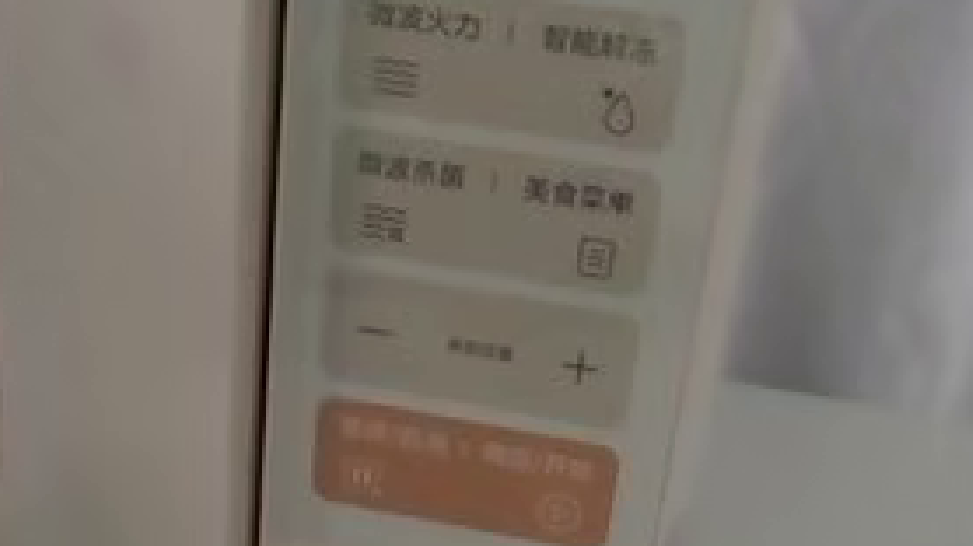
What distance is the orange key from the camera at?
0.27 m

How much length does the orange key have?
0.06 m

